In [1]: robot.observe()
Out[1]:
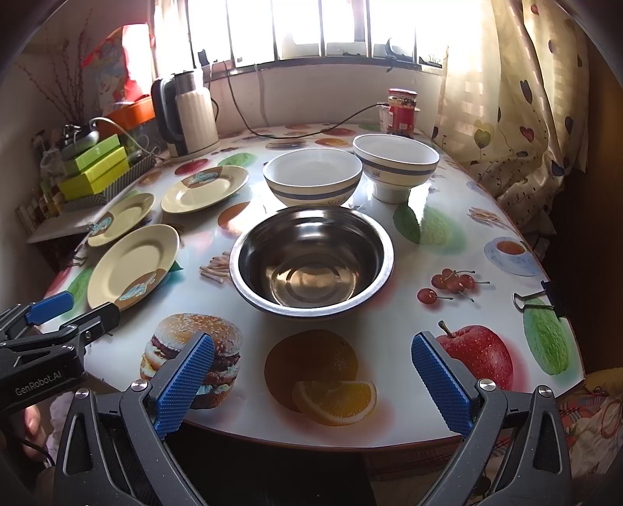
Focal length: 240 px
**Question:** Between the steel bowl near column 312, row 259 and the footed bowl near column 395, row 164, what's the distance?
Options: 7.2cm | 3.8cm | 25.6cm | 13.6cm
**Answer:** 13.6cm

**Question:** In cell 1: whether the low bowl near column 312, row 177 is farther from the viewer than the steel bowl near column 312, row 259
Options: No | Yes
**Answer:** Yes

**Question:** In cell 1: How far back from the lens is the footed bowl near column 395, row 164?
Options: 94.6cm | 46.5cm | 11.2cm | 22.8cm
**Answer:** 22.8cm

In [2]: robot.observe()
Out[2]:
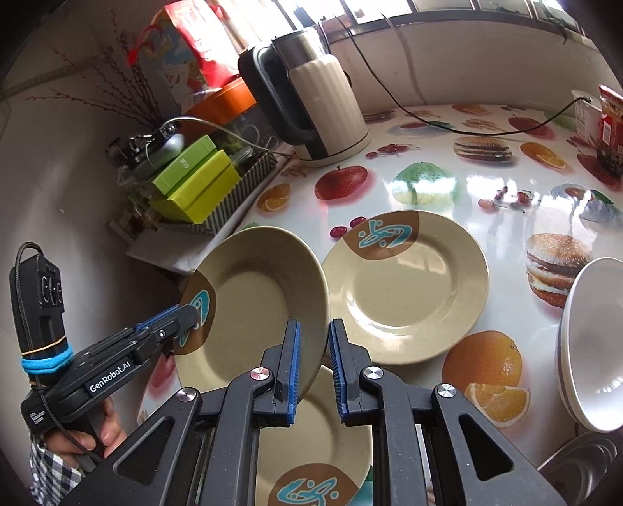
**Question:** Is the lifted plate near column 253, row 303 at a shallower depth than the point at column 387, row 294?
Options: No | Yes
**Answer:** Yes

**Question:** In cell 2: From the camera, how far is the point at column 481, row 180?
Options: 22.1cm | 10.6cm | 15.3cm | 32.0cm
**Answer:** 22.1cm

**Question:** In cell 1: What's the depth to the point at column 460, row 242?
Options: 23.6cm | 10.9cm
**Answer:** 23.6cm

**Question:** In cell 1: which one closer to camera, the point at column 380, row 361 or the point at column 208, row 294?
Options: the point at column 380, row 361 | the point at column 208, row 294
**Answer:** the point at column 380, row 361

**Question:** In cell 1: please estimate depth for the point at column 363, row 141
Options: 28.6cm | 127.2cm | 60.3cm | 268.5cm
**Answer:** 28.6cm

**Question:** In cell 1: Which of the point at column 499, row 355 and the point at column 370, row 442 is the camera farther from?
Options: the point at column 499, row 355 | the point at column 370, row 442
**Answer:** the point at column 499, row 355

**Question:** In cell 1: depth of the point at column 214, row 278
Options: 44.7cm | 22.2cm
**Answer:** 22.2cm

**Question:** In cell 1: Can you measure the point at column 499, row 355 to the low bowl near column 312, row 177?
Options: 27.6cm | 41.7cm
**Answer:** 27.6cm

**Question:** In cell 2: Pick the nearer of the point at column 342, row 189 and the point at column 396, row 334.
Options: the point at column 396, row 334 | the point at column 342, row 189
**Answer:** the point at column 396, row 334

